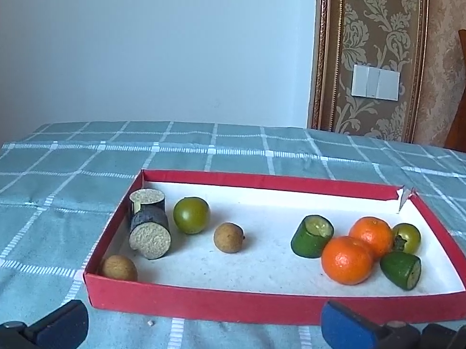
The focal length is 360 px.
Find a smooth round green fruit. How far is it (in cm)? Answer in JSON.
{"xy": [193, 210], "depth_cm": 31.8}
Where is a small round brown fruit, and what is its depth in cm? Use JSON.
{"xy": [227, 236], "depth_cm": 29.6}
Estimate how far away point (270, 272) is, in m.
0.287
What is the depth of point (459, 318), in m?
0.228
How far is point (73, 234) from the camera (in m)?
0.331
